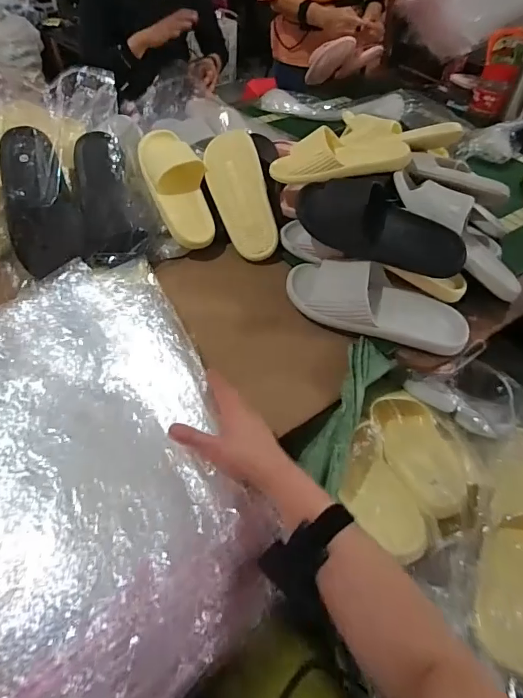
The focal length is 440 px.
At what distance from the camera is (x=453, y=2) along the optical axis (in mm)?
1152

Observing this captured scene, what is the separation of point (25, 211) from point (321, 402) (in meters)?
0.55

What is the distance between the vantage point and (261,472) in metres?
0.50

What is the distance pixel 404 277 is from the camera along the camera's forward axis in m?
0.71

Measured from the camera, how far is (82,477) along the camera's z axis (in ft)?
1.70

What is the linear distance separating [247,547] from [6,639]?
223 millimetres

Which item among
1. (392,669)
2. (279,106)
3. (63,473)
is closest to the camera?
(392,669)

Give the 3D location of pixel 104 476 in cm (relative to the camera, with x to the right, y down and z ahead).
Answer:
(-17.4, 13.0, 52.3)

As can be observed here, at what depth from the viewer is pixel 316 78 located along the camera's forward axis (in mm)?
1285

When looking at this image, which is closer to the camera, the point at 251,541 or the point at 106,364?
the point at 251,541

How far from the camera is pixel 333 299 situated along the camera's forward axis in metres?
0.70

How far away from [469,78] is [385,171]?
921 mm

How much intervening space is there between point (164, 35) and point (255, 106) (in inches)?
12.66

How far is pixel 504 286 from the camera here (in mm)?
768

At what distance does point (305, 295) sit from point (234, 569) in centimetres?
38.9

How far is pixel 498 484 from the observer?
65.6 centimetres

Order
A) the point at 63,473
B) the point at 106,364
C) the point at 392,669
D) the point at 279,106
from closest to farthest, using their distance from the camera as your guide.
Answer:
1. the point at 392,669
2. the point at 63,473
3. the point at 106,364
4. the point at 279,106

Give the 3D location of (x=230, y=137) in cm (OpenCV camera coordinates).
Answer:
(-6.2, -41.8, 78.8)

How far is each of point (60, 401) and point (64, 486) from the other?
0.10 metres

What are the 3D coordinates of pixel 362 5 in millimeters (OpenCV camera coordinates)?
(339, -1141, 1246)

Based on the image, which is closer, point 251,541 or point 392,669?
point 392,669

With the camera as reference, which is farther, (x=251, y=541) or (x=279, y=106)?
(x=279, y=106)

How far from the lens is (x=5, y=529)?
0.48 m
